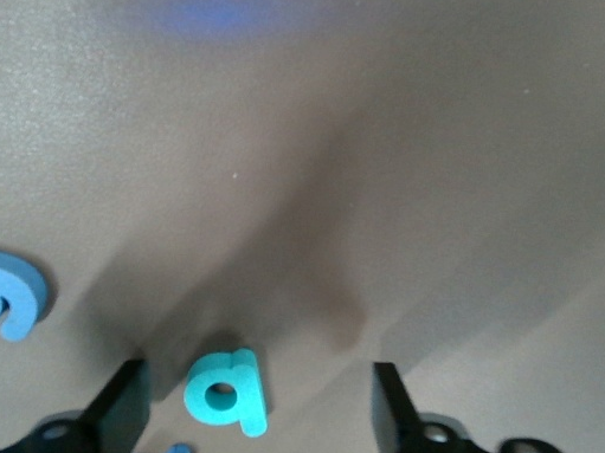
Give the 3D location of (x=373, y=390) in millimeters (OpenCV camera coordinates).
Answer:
(23, 53, 150)

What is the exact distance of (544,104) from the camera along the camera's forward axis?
0.131m

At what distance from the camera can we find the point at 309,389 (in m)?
0.162

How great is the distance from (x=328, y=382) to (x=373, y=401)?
0.060 feet

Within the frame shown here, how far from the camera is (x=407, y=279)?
0.149 meters

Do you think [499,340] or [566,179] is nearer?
[566,179]

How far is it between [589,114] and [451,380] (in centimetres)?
10.0

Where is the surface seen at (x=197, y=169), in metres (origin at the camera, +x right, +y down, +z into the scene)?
(-0.029, -0.016, 0.125)

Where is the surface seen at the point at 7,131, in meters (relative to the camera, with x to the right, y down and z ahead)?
(-0.076, -0.024, 0.115)

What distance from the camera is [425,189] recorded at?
0.137 metres

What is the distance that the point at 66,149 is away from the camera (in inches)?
4.67

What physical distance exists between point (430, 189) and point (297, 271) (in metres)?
0.047

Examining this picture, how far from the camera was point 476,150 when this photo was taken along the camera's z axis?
5.28 inches

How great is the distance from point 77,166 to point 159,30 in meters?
0.042

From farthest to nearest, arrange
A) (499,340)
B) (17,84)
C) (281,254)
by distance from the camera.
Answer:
(499,340)
(281,254)
(17,84)

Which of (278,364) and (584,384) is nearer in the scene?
(278,364)

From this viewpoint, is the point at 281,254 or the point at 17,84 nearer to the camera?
the point at 17,84

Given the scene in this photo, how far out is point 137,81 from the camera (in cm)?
11.4

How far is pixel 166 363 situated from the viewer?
150 millimetres

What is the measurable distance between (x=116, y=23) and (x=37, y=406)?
124mm

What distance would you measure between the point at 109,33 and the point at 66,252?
0.062 m

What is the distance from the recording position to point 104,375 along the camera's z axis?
14.9 cm

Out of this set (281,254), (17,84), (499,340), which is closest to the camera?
(17,84)
